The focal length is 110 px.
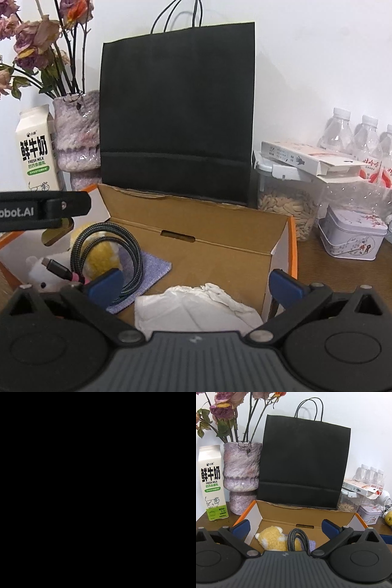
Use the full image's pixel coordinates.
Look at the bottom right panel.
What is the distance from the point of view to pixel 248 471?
297mm

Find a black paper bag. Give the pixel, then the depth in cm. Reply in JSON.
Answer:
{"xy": [303, 464], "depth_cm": 31.0}

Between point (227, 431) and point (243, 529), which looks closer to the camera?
point (243, 529)

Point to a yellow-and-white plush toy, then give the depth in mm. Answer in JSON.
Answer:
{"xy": [271, 539], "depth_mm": 210}

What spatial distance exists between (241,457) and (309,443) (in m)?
0.189

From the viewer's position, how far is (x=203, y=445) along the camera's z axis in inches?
13.63

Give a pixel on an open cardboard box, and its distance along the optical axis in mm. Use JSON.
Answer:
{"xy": [306, 514], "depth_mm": 332}

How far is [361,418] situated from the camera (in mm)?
358

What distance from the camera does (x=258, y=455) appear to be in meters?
0.303

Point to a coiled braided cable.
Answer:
(298, 537)

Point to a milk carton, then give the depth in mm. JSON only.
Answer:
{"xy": [211, 484], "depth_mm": 255}

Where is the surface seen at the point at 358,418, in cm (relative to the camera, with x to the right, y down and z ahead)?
(29.2, -31.2, 36.0)

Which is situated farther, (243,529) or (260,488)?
(260,488)

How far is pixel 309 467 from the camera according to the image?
31.3cm

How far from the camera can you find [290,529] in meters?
0.323

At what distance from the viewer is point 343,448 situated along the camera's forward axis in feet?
0.946

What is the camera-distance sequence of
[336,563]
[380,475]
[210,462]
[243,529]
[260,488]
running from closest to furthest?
[336,563] → [243,529] → [210,462] → [260,488] → [380,475]

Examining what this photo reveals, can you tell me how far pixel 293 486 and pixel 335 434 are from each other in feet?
0.651

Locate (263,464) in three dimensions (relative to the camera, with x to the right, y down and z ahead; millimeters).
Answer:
(-86, -72, 303)

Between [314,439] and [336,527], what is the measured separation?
0.255 metres

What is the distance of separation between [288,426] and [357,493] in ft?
0.998

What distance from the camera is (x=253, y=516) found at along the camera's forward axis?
0.952ft
